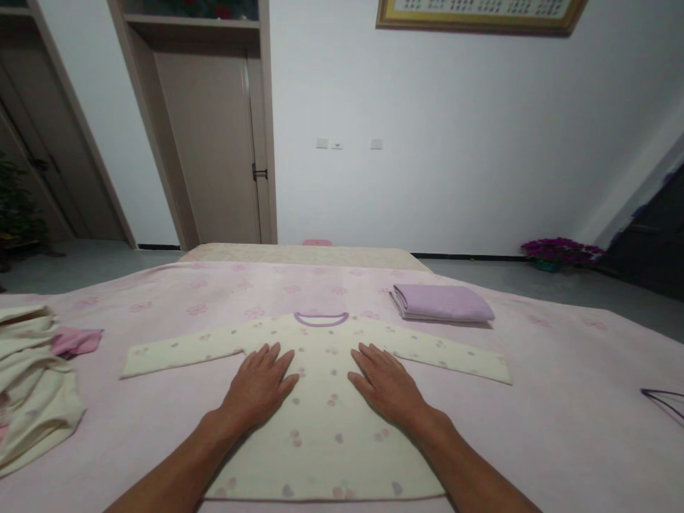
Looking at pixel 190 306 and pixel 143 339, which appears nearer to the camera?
pixel 143 339

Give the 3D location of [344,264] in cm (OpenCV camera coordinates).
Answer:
(0.6, 4.4, 90.2)

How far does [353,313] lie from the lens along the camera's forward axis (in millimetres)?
591

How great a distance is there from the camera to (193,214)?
6.506 ft

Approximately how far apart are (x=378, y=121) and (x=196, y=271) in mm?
1647

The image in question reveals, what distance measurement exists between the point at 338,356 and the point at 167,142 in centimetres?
222.4

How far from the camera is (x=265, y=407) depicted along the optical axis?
0.32 metres

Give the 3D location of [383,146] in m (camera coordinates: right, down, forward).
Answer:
(0.288, -1.040, 1.598)

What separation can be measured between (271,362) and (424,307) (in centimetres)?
38.4

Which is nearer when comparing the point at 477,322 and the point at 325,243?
the point at 477,322

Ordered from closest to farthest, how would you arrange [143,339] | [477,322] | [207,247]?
[143,339] → [477,322] → [207,247]

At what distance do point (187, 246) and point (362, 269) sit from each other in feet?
6.51

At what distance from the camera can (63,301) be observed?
1.747 ft

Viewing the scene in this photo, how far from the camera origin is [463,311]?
0.58m

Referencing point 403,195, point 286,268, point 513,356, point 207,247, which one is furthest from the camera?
point 403,195

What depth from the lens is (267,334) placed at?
1.596 ft

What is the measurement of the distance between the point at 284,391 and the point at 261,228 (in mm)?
1998

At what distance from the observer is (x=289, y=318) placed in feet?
1.79

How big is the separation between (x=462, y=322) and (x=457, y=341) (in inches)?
3.37

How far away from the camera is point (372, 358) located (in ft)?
1.42

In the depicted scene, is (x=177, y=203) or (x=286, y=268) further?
(x=177, y=203)

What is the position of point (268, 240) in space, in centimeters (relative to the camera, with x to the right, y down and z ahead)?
(-72.5, -21.3, 212.1)

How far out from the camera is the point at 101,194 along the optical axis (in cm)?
175.0
